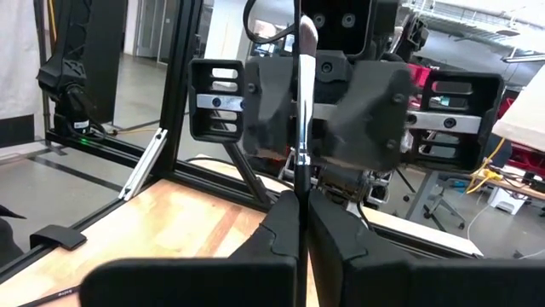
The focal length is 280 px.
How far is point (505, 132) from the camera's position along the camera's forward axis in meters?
0.29

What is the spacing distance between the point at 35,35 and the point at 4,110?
578 millimetres

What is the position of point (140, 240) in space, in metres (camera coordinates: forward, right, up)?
(0.397, -0.194, -0.125)

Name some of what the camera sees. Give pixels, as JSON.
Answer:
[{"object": "held stick", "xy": [300, 101]}]

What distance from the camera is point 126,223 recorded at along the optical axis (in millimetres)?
421

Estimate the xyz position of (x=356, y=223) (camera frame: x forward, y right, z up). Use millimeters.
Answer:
(75, 23, -19)

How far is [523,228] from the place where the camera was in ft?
10.37

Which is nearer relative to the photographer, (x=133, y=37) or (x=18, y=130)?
(x=18, y=130)

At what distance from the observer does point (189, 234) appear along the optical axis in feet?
1.43

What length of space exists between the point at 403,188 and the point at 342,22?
11.365 feet

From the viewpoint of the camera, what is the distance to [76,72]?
56.1 cm

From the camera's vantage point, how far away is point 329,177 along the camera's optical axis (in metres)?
0.53

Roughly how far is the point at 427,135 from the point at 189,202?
0.46m

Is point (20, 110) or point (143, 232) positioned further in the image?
point (20, 110)

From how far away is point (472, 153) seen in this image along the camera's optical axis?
0.14 metres

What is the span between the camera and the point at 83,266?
0.33m

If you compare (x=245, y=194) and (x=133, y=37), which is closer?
(x=245, y=194)

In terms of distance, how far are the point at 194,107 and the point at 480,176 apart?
221.3cm
